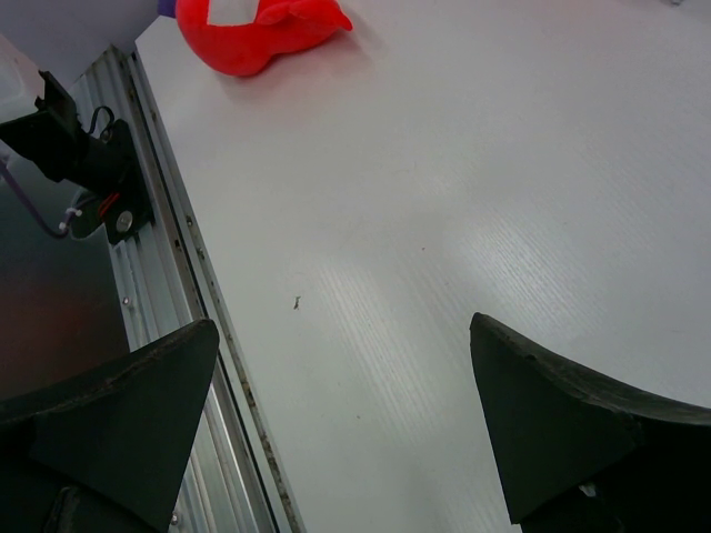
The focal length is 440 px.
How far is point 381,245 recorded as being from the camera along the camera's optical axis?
37.2 centimetres

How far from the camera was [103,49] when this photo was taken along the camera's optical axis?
2.345 ft

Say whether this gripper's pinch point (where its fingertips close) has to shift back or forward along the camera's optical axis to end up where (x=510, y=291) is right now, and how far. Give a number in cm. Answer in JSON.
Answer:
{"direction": "forward", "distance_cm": 16.4}

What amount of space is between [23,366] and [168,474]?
0.586 metres

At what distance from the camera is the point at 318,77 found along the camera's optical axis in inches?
18.43

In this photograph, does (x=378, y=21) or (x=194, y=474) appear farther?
(x=378, y=21)

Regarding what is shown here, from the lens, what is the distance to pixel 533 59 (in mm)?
360

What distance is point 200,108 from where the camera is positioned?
548 mm

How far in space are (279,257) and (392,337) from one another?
0.466 ft

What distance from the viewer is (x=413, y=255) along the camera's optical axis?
0.355 meters

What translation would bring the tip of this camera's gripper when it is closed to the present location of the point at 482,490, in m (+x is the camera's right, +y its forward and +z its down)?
(0.086, 0.134, 0.124)

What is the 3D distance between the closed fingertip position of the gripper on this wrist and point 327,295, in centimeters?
23.3

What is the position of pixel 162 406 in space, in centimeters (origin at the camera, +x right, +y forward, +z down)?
(-4.8, 10.7, 3.4)

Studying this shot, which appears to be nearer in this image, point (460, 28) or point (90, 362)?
point (460, 28)

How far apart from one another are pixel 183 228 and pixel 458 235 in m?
0.324

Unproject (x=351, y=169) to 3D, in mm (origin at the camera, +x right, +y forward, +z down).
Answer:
(-6, 410, -94)

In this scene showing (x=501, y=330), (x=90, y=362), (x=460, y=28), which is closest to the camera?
(x=501, y=330)

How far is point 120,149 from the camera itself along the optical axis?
585mm

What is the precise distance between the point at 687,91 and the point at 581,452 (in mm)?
331

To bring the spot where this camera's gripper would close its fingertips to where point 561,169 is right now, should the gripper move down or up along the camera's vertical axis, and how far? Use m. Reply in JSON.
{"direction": "up", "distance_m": 0.093}

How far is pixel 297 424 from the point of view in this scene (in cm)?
35.5

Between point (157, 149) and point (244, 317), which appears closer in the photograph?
point (244, 317)

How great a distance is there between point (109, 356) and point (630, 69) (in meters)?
0.562

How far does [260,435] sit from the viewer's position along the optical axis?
1.222ft

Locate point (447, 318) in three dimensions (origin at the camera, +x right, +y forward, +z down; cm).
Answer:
(6.7, 32.8, 3.6)

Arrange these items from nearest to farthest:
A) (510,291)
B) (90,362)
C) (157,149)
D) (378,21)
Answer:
1. (510,291)
2. (378,21)
3. (90,362)
4. (157,149)

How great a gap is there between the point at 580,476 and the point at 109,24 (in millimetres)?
862
